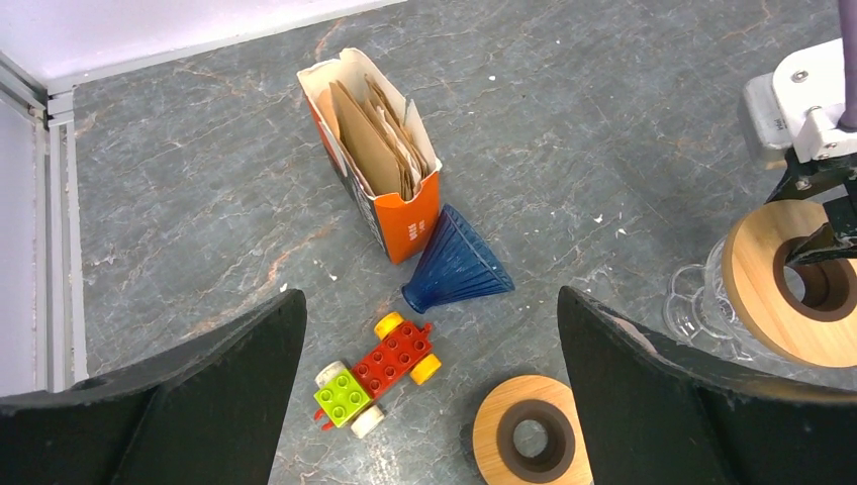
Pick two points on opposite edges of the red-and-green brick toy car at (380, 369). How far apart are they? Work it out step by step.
Physical size ≈ 10.9 cm
Edge pixels: (328, 417), (431, 324)
Apparent size = sqrt((431 - 328)^2 + (417 - 324)^2) = 139 px
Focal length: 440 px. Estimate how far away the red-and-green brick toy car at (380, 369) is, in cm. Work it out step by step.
Depth = focal length * physical size / apparent size = 440 * 10.9 / 139 = 34.5 cm
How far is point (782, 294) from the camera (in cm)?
29.6
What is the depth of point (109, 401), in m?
0.060
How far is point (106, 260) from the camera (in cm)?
42.4
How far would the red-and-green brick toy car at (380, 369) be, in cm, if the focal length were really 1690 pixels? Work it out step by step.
Depth = focal length * physical size / apparent size = 1690 * 10.9 / 139 = 132.5 cm
